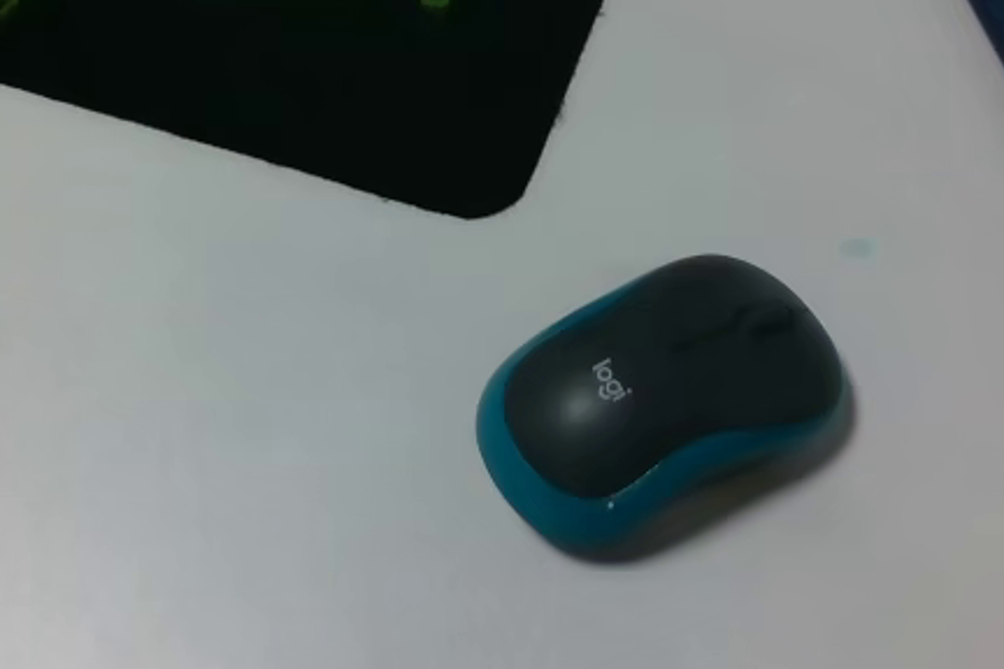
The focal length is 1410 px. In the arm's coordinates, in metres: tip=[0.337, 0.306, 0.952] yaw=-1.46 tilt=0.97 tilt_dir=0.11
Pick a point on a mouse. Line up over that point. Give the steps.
Mouse: pixel (663, 398)
Going straight down, the gripper lands: below the image
Gap right in the image ≈ 0.050 m
Gap up in the image ≈ 0.109 m
Image right, in the arm's axes = (cos(yaw), sin(yaw)) = (cos(-1.46), sin(-1.46)) = (0.111, -0.994)
Image up, in the arm's axes = (-sin(yaw), cos(yaw)) = (0.994, 0.111)
Move = gap right · image right + gap up · image up = 0.050 · (0.111, -0.994) + 0.109 · (0.994, 0.111) = (0.114, -0.038) m
New position = tip + move = (0.337, 0.306) + (0.114, -0.038) = (0.451, 0.268) m
Distance to move = √(0.114² + (-0.038)²) = 0.120 m
Already lined up (within 0.02 m)? 0.120 ≥ 0.02, so no
